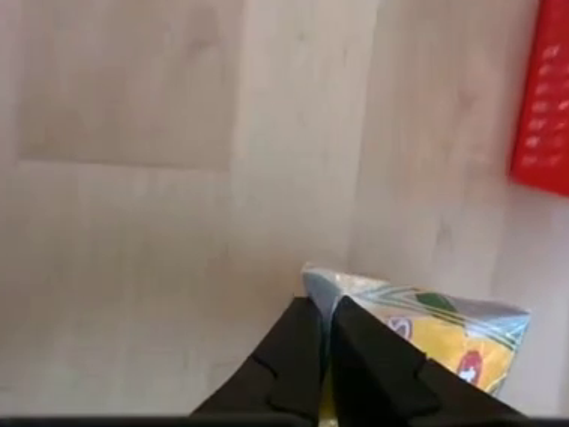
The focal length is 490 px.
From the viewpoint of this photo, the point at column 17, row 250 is 4 inches away.
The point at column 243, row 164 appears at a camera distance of 5 inches.
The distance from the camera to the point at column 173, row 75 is 4 inches.
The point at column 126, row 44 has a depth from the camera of 4 inches.
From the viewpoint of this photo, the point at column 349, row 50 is 6 inches away.
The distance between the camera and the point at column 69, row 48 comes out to 4 inches.
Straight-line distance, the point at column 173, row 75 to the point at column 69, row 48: 1 inch.
